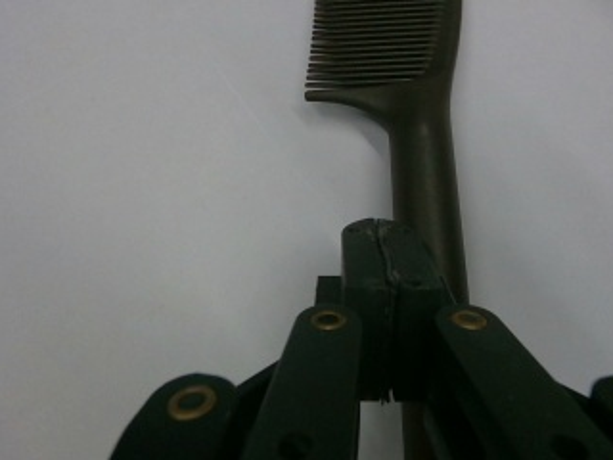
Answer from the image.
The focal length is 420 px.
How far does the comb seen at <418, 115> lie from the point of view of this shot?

12.4 centimetres

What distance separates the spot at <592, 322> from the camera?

11.2 centimetres

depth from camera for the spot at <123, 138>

14.3 centimetres

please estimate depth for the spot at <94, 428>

11.9 centimetres

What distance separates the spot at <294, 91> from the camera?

14.2 centimetres

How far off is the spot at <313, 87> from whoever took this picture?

13.5 centimetres

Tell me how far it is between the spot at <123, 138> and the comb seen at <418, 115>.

9.6 centimetres

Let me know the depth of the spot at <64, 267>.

13.3 centimetres

